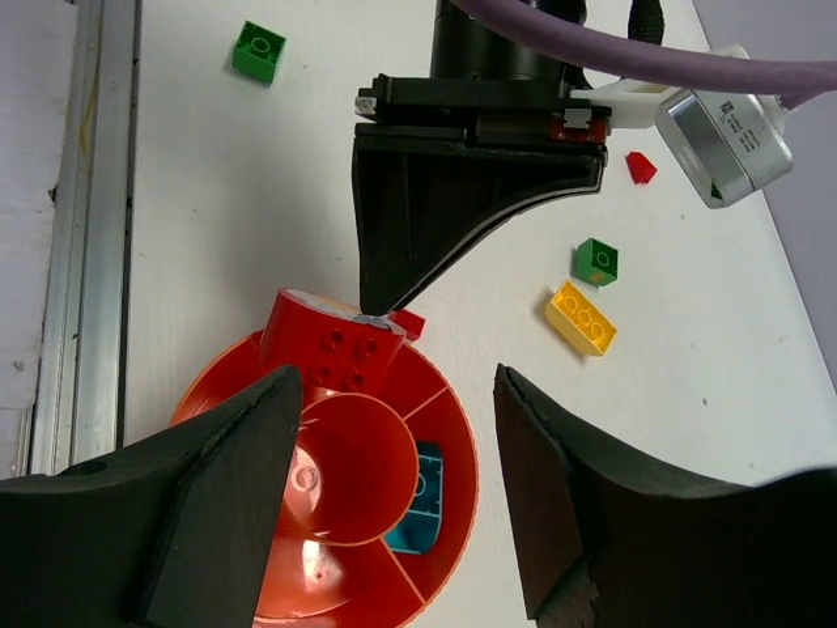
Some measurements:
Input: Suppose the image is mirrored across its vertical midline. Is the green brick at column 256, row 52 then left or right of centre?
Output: Right.
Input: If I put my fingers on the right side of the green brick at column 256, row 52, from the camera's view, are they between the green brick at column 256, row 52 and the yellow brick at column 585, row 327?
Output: Yes.
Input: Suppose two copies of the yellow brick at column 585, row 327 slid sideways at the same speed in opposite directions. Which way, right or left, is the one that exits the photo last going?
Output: Left.
